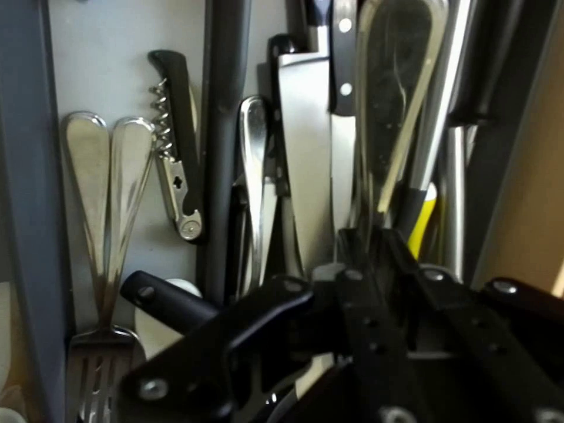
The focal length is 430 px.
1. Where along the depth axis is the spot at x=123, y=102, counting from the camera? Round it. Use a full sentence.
Looking through the camera, the spot at x=123, y=102 is about 25 centimetres away.
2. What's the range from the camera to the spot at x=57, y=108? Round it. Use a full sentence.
Relative to the camera, the spot at x=57, y=108 sits at a depth of 25 centimetres.
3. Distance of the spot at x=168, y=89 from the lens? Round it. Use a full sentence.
In this image, the depth of the spot at x=168, y=89 is roughly 25 centimetres.
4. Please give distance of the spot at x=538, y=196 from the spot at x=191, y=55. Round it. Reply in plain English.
Straight-line distance, the spot at x=538, y=196 to the spot at x=191, y=55: 28 centimetres.
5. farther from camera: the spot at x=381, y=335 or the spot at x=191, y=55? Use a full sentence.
Seen from the camera, of the spot at x=381, y=335 and the spot at x=191, y=55 the further one is the spot at x=191, y=55.
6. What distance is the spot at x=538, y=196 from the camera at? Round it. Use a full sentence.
The distance from the camera to the spot at x=538, y=196 is 33 centimetres.
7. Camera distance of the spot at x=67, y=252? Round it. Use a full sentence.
The distance between the lens and the spot at x=67, y=252 is 28 centimetres.
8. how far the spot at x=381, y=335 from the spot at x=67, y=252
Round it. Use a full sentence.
The estimated distance from the spot at x=67, y=252 to the spot at x=381, y=335 is 24 centimetres.
